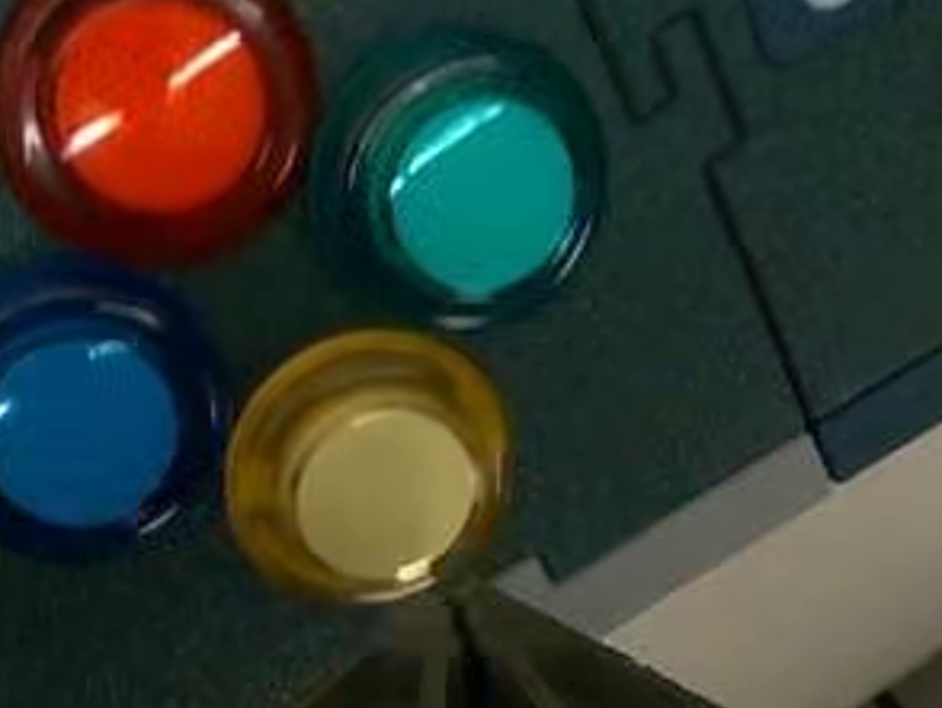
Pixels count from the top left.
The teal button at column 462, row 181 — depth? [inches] 5.7 in or so.
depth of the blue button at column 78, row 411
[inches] Roughly 5.6 in.
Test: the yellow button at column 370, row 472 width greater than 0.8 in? yes
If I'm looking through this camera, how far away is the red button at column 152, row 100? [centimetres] That's 13.5 cm.
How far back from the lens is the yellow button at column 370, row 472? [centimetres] 15.3 cm from the camera.
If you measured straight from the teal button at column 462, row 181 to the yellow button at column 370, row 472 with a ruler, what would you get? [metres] 0.033 m or so.
